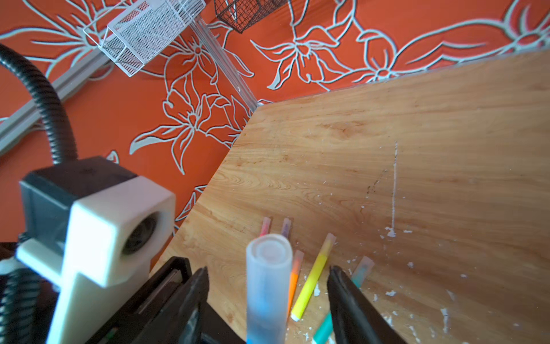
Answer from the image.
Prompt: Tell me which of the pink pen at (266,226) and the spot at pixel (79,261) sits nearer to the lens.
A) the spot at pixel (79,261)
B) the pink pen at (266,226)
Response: A

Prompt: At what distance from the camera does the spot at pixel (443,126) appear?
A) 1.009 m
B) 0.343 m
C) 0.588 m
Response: B

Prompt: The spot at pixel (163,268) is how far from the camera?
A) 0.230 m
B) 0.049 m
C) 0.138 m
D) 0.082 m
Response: C

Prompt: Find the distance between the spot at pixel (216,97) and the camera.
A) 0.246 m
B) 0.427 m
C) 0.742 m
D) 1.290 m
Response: C

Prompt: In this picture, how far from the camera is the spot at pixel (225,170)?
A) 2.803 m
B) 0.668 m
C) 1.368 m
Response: B

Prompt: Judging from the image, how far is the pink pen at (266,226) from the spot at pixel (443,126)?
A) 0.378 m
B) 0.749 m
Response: A

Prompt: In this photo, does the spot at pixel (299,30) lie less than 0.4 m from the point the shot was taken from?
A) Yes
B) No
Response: B

